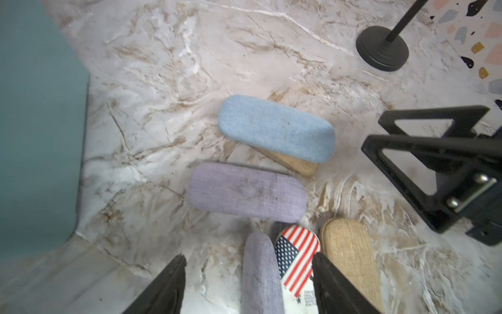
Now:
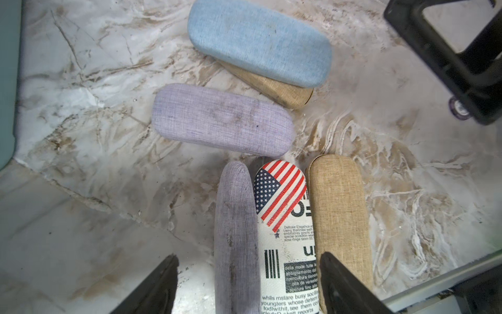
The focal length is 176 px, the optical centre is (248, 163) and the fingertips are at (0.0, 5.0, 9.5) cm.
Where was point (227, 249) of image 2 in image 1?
out of view
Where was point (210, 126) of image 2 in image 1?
[236, 201]
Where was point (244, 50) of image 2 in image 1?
[264, 138]
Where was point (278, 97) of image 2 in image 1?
[291, 168]
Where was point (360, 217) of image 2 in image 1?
[371, 279]
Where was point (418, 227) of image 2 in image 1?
[427, 283]
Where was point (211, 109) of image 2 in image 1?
[237, 185]
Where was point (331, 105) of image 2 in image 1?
[337, 168]
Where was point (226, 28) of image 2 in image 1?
[249, 123]
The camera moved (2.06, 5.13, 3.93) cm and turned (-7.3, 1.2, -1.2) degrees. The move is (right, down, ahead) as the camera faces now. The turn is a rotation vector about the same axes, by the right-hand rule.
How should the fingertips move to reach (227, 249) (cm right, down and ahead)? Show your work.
Match in image 1: out of view, so can't triangulate
Depth by eye: about 13.8 cm
Right of the camera: about -1.6 cm
Down from the camera: about 6.3 cm
From the fingertips = (right, down, depth) - fingertips = (-1.6, 6.3, 13.8) - (0.0, 5.0, 9.5) = (-1.6, 1.3, 4.3) cm
Would the fingertips close on that exact spot? no
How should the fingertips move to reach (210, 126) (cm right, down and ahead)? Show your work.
Match in image 1: (236, 201)
Lens distortion: small, but non-square pixels can throw off triangulation
Depth by eye: about 18.3 cm
Right of the camera: about -3.9 cm
Down from the camera: about -3.5 cm
From the fingertips = (right, down, depth) - fingertips = (-3.9, -3.5, 18.3) - (0.0, 5.0, 9.5) = (-3.9, -8.5, 8.8) cm
Would the fingertips close on that exact spot? no
